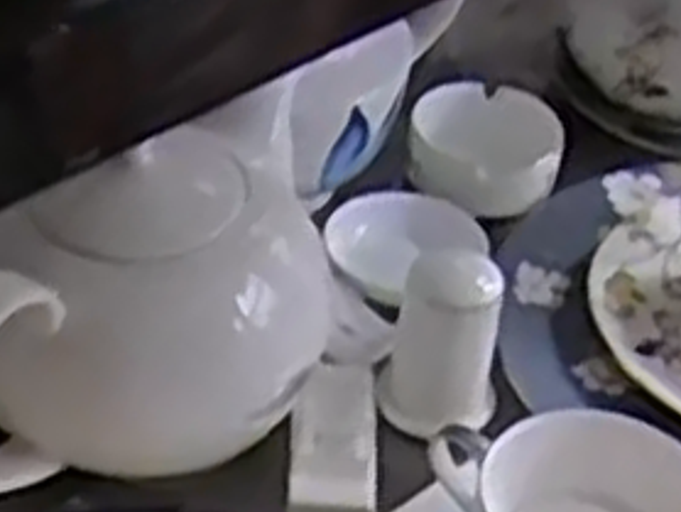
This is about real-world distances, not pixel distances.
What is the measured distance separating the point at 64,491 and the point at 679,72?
0.415 metres

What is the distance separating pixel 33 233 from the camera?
0.583 m

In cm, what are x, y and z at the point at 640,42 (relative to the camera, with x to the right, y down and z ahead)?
(15.3, -10.9, 82.8)

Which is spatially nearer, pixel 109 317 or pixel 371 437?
pixel 109 317

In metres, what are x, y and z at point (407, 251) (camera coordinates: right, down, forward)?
(0.032, -0.002, 0.774)

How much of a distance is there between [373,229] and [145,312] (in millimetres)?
193

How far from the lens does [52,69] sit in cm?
208.3

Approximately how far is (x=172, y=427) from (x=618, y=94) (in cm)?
37.0

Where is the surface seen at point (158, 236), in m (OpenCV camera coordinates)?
(-0.069, -0.007, 0.615)

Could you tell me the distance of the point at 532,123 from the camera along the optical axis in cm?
83.6

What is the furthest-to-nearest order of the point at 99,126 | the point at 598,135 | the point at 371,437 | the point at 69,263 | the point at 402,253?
1. the point at 99,126
2. the point at 598,135
3. the point at 402,253
4. the point at 371,437
5. the point at 69,263

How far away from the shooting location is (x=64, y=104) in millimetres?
2112

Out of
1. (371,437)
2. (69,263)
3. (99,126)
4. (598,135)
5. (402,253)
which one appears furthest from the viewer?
(99,126)

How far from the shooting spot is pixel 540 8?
892 mm

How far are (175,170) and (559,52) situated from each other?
32.9 cm

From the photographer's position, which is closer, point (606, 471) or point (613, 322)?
point (606, 471)

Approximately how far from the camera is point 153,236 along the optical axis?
2.011ft

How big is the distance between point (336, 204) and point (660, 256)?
158mm

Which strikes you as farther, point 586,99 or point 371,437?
point 586,99

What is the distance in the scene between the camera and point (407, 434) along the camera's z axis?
0.687 meters

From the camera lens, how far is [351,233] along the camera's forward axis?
772 mm

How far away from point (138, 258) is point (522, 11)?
0.366 m

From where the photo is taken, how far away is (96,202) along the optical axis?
59.6 centimetres
